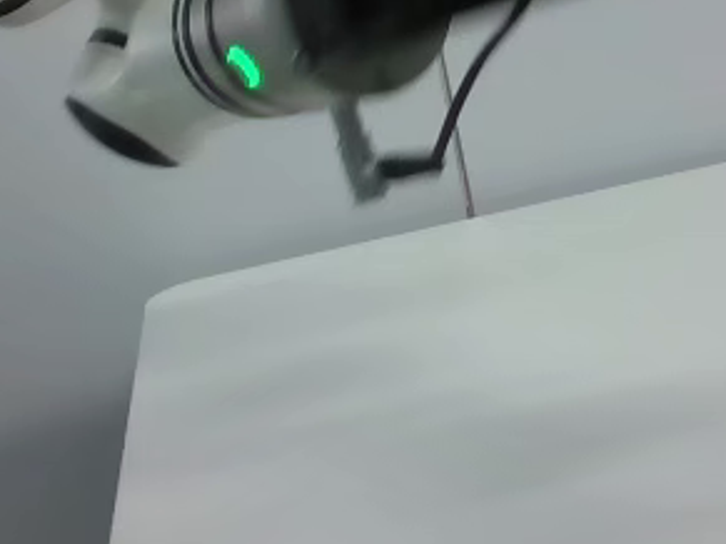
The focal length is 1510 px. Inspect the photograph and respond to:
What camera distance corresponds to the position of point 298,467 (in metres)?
0.554

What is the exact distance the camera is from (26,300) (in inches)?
33.88

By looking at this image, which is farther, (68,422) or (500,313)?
(68,422)

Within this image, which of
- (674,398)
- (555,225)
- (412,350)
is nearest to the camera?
(674,398)

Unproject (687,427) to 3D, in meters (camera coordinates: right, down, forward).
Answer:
(0.111, 0.053, 0.523)

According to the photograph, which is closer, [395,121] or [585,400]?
[585,400]

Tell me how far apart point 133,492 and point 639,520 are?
195mm

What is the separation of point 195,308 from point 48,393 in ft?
0.488

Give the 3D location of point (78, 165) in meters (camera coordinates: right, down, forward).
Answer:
(-0.158, -0.059, 0.840)

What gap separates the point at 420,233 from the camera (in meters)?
0.835

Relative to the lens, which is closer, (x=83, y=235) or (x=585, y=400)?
(x=585, y=400)

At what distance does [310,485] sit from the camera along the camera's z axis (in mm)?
537

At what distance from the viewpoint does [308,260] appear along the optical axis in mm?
821

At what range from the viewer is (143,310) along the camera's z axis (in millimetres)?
794

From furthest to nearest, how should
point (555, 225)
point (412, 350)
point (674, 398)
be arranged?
point (555, 225), point (412, 350), point (674, 398)

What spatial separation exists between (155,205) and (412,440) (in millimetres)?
337

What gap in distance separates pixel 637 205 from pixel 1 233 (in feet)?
1.152

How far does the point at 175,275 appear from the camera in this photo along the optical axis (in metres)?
0.864

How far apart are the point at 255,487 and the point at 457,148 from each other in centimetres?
35.5

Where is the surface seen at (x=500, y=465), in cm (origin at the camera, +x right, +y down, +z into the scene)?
(4.7, 6.6, 52.3)

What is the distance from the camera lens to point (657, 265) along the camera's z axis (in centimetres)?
70.0

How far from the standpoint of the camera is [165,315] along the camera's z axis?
30.39 inches

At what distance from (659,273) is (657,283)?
0.016 metres
